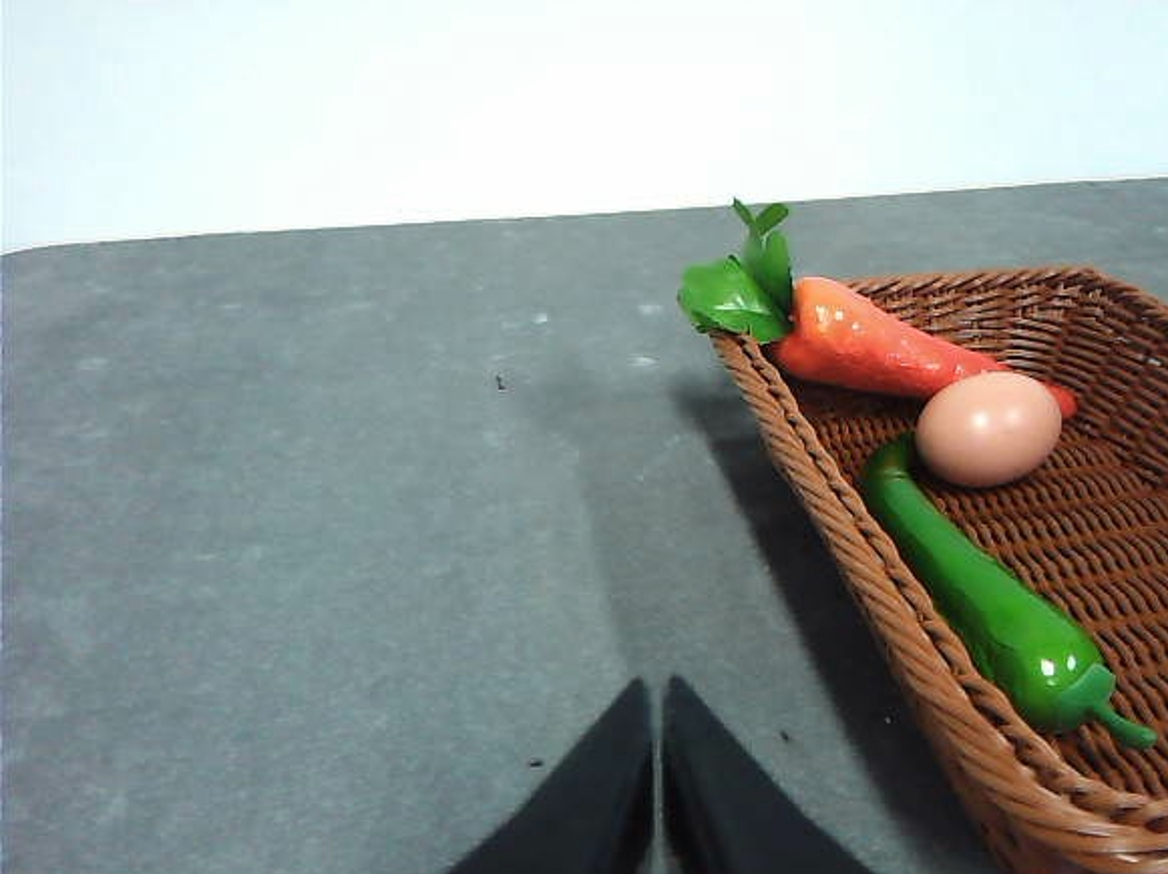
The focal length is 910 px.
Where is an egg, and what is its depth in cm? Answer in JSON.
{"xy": [990, 426], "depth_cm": 35.2}
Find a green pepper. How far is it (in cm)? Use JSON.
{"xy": [1030, 647], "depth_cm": 25.8}
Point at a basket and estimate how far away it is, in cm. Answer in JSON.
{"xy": [1150, 523], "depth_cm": 36.0}
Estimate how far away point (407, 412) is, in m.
0.47
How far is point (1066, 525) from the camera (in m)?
0.36
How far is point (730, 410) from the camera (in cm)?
46.4
